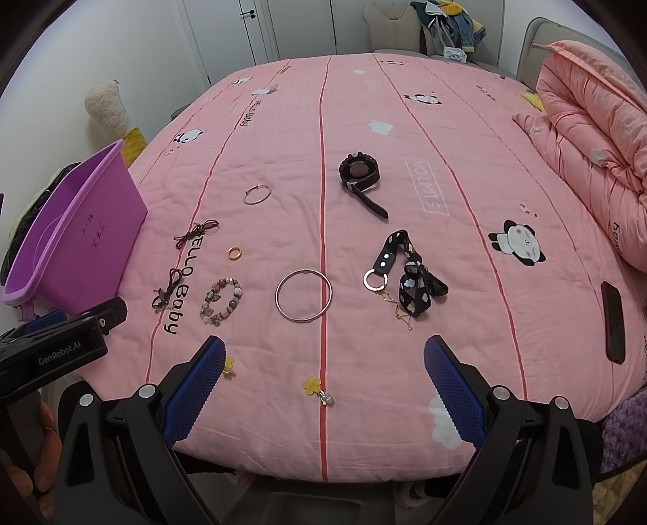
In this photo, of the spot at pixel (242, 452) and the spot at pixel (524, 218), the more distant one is the spot at pixel (524, 218).
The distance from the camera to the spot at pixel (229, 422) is 0.236 metres.
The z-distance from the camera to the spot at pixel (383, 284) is 0.307 metres.
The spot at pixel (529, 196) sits 0.365 metres from the camera.
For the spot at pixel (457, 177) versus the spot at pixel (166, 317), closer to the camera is the spot at pixel (166, 317).
